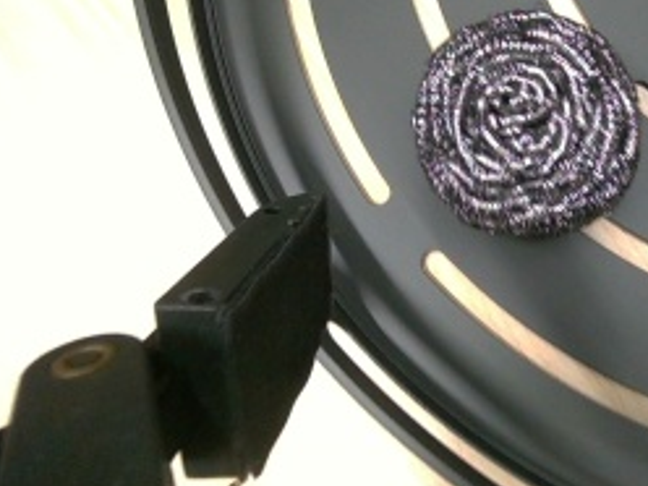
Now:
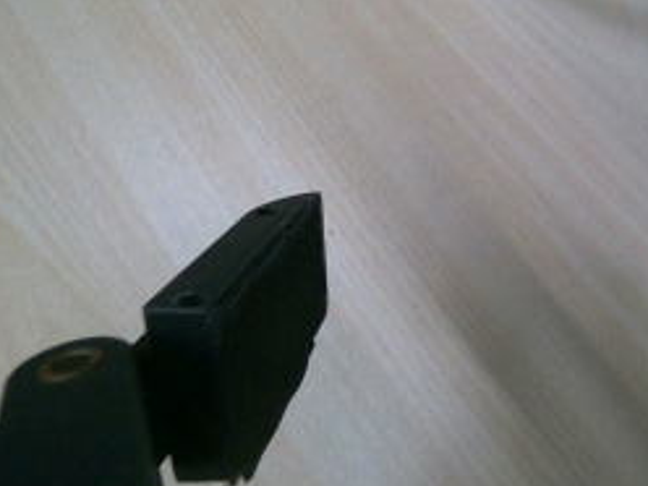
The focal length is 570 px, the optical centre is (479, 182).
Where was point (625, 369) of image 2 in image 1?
out of view
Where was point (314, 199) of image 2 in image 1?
on the gripper
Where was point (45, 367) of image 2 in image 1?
on the gripper
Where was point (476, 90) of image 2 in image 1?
out of view
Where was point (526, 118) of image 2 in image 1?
out of view
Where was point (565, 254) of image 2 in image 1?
out of view
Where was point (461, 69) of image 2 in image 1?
out of view
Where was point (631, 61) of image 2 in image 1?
out of view
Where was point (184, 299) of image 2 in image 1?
on the gripper
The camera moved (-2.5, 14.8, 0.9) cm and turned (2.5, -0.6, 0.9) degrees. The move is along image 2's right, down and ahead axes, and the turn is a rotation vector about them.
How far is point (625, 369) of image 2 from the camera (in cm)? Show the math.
In image 1: out of view, so can't triangulate
Depth: about 13.5 cm
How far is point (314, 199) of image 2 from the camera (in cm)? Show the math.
In image 1: it moves with the camera, so can't triangulate
Depth: about 9.2 cm
